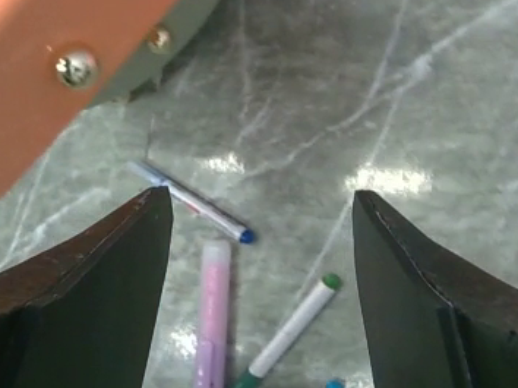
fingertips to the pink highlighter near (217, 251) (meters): 0.306
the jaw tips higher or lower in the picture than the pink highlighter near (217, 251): higher
